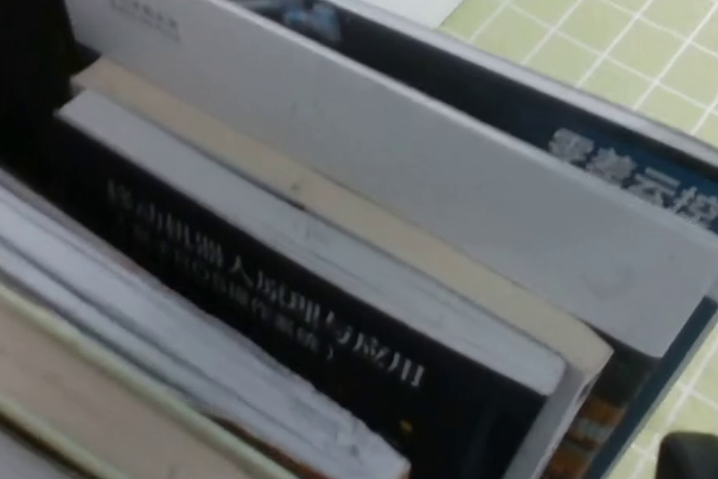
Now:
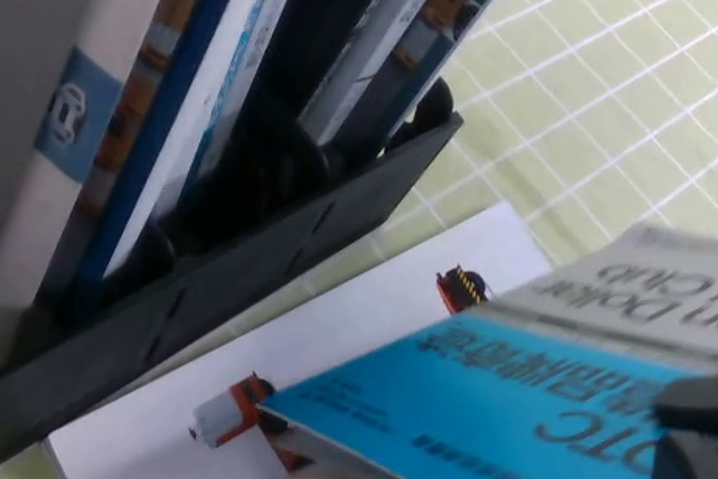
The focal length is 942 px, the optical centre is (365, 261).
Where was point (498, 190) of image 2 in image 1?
hidden
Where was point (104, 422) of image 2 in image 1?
out of view
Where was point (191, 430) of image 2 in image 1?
out of view
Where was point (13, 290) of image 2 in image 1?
out of view
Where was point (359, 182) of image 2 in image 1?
out of view
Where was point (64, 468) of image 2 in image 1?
out of view
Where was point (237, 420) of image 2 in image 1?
out of view
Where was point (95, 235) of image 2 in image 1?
out of view
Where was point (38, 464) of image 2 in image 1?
out of view
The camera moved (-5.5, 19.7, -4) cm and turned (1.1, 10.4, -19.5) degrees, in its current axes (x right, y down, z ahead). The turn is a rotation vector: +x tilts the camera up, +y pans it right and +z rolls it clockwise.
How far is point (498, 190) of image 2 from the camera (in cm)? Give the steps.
Same point in image 1: hidden, so can't triangulate
Depth by eye ≈ 58.6 cm
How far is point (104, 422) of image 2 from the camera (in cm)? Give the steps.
Same point in image 1: out of view, so can't triangulate
Depth by eye ≈ 41.2 cm
